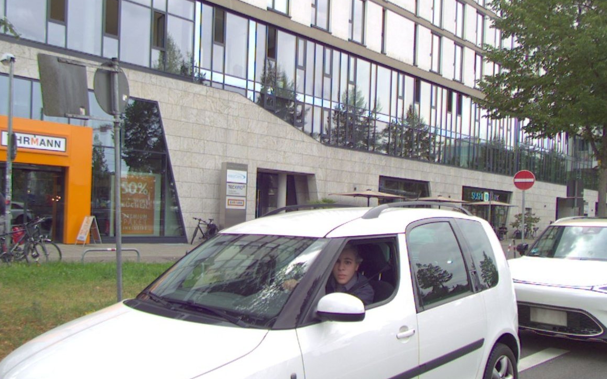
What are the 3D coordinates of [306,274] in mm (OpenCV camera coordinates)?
(14, 658, 4189)

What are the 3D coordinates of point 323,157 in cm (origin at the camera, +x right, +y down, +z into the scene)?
(97, -155, 2741)

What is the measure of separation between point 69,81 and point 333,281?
10.9 ft

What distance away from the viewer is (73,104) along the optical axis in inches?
207

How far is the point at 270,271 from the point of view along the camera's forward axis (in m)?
4.29

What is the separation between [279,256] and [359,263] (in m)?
0.98

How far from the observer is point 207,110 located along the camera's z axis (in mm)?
22157

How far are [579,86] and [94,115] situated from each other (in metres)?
13.8

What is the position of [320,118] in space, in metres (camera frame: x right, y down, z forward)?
(0.83, -3.55, 27.74)

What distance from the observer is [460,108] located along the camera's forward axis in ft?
124

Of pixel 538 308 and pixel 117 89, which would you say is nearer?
pixel 117 89

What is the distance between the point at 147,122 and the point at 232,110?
49.0 feet

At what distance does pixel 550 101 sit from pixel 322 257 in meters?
15.6

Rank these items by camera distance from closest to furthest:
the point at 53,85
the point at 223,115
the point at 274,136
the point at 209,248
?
the point at 209,248 < the point at 53,85 < the point at 223,115 < the point at 274,136

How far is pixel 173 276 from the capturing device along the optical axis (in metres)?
3.57

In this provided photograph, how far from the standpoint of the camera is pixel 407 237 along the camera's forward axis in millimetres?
3496

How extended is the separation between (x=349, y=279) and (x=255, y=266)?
99cm

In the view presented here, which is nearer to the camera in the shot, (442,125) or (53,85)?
(53,85)

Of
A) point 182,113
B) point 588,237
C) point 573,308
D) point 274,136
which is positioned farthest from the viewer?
point 274,136

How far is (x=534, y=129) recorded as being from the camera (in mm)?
20586

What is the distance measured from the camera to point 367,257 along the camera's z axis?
3658 millimetres

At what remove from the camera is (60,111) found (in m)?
5.09

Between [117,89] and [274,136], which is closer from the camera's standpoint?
[117,89]
